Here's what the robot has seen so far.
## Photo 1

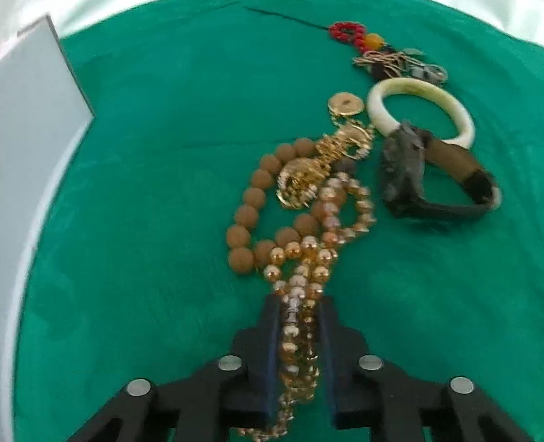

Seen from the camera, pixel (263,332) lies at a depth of 0.092m.
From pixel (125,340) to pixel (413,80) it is 0.248m.
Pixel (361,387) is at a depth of 0.068m.
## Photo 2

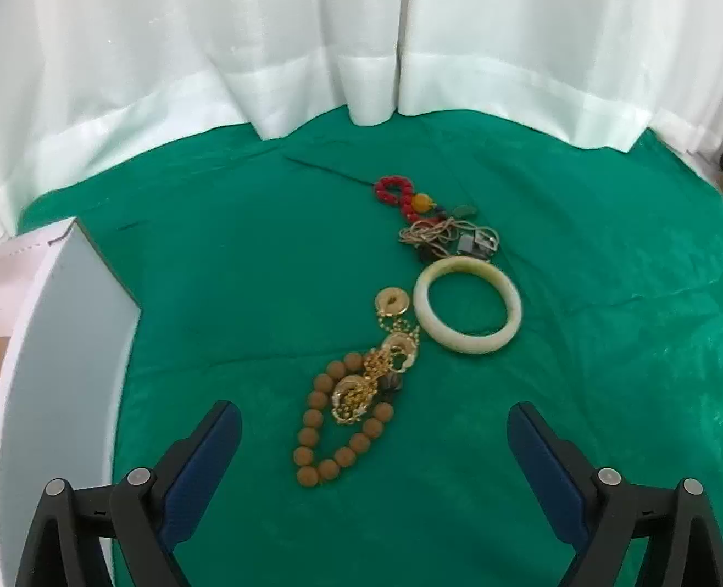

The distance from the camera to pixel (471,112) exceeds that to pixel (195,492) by 0.350m.
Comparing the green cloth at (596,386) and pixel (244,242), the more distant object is pixel (244,242).
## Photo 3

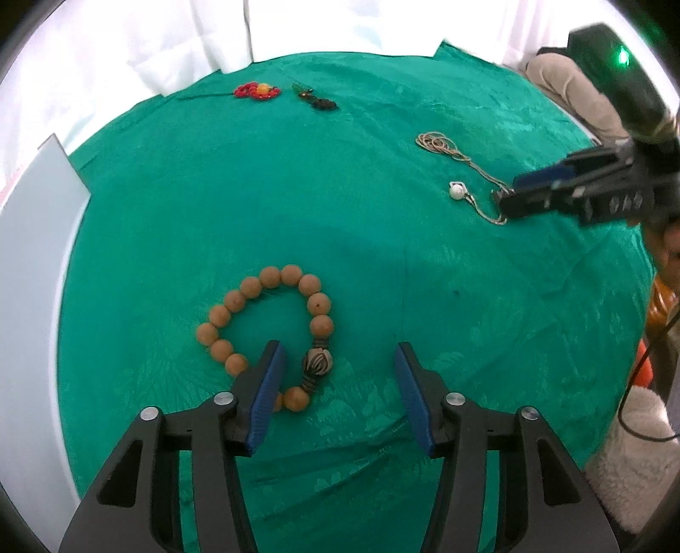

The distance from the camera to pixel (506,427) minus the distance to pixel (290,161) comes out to -0.125m.
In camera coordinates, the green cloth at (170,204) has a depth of 0.168m.
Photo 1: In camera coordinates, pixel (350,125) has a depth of 0.166m.
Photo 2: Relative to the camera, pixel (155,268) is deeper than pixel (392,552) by 0.112m.
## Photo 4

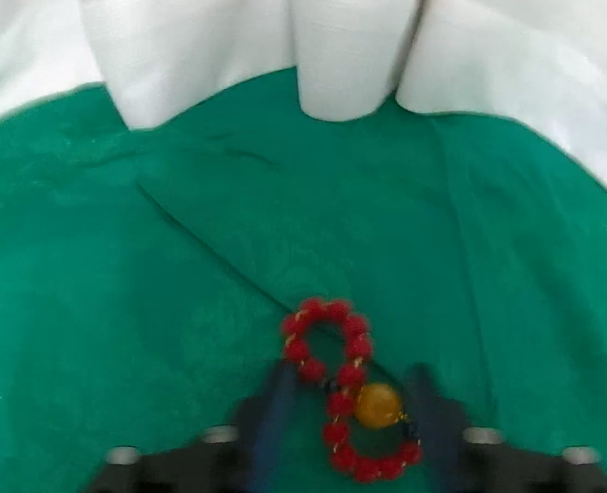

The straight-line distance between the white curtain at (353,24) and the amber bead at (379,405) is 0.194m.
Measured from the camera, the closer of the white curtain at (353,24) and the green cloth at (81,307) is the green cloth.
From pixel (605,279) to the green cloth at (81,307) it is 0.296m.
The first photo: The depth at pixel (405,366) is 0.109m.
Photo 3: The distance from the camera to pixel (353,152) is 0.191m.
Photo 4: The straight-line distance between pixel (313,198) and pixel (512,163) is 0.146m.
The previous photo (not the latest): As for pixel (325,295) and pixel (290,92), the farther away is pixel (290,92).
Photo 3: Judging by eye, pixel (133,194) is 0.178m from the camera.
